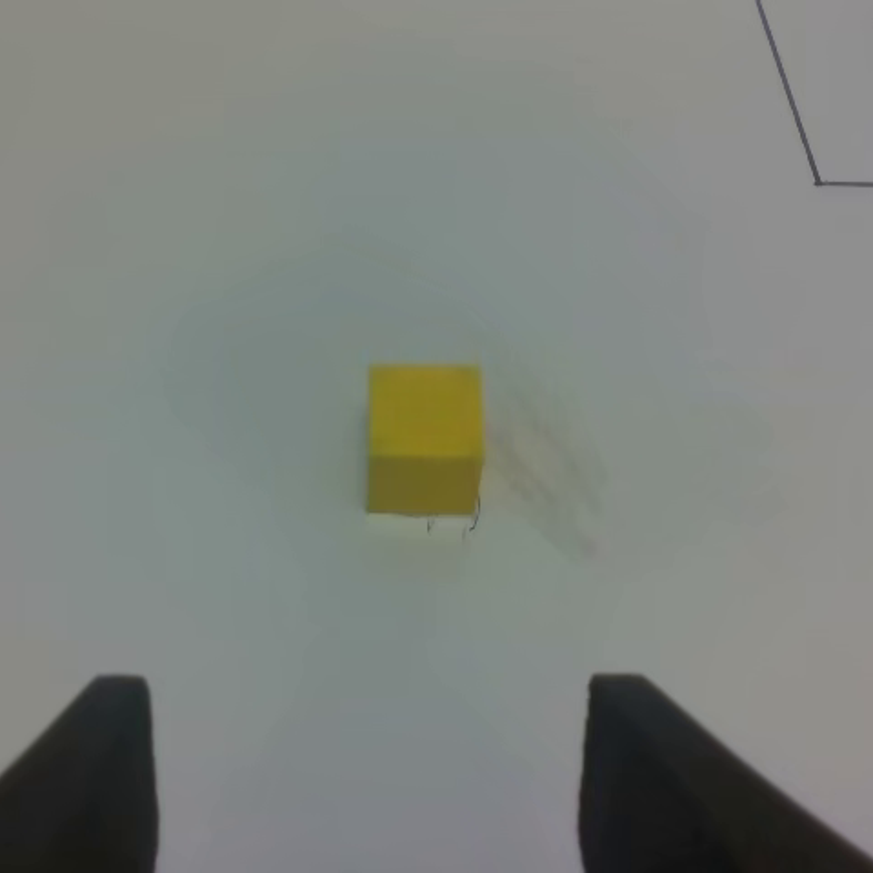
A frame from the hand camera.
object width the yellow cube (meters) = 0.038
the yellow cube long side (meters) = 0.053
